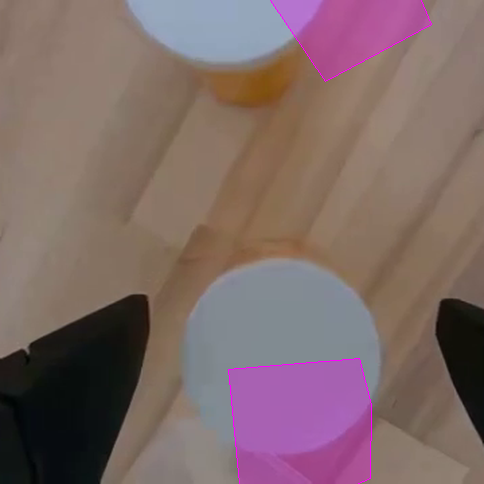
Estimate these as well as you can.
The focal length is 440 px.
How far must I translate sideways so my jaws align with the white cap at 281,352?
left by 0.006 m
